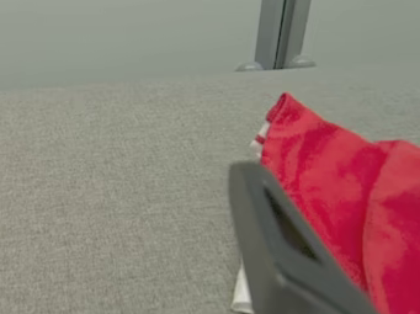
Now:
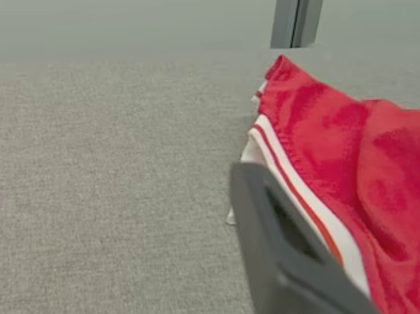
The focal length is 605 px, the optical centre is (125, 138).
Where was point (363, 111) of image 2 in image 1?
[380, 155]
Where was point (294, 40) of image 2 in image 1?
[280, 54]
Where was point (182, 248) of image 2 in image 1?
out of view
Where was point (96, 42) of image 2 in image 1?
[69, 60]
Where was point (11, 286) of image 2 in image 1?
out of view
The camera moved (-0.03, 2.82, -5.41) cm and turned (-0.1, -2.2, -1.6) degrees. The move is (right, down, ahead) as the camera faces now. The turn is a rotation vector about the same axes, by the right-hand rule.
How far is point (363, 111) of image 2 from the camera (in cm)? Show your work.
Match in image 1: (380, 155)
Lens distortion: small
Corrected for the turn = (380, 155) rotated by (0.1, 2.2, 1.6) degrees = (407, 162)
Shift in y = 162 − 111 = 51 px
Pixels from centre = 162 − 138 = 24 px
Depth = (focal length × move down − pixels from centre × move ahead) ÷ shift = (605 × 2.82 − 24 × (-5.41)) ÷ 51 = (1706.1 − (-129.84)) ÷ 51 = 1835.94 ÷ 51 = 36.0 cm
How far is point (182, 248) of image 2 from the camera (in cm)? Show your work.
Match in image 1: out of view, so can't triangulate
Depth by eye ≈ 28.2 cm
